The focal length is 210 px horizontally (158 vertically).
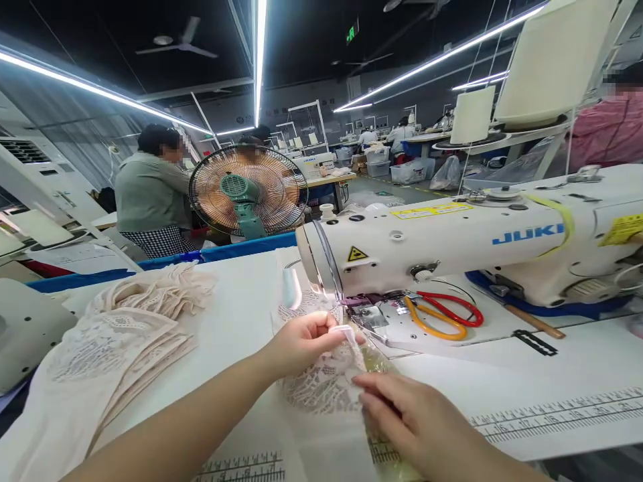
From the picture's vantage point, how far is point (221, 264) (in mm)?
617

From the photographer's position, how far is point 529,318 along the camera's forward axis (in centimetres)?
33.5

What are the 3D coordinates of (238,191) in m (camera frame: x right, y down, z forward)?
(-0.282, -0.224, 0.695)

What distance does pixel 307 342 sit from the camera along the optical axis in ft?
0.765

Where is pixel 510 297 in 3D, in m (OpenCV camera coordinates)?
(0.292, 0.118, 0.354)

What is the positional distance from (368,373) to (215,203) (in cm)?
91.7

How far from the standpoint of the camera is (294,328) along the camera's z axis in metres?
0.245

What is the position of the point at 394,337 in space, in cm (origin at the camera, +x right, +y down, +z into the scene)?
(10.8, 19.5, 33.0)

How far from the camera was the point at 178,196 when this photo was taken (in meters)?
1.230

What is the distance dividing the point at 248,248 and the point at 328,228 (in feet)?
1.888

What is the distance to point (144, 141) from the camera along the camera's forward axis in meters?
1.055

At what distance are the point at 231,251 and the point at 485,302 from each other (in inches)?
27.39

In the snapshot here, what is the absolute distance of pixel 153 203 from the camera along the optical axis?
1122 mm

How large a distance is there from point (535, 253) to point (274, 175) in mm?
879

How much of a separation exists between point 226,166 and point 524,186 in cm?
103.6

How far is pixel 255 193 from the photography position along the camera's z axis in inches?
36.21

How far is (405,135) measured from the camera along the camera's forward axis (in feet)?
13.213
